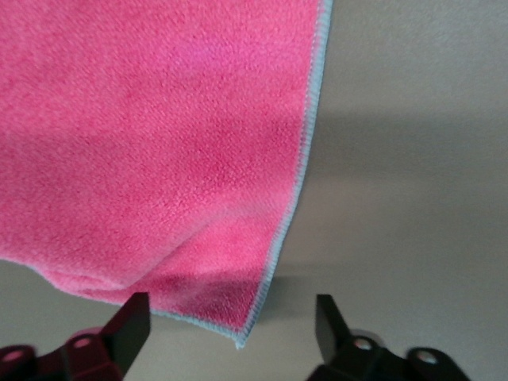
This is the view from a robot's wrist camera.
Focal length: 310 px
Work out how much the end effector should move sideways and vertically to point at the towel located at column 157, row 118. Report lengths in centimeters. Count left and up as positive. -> 3.4, 9.5
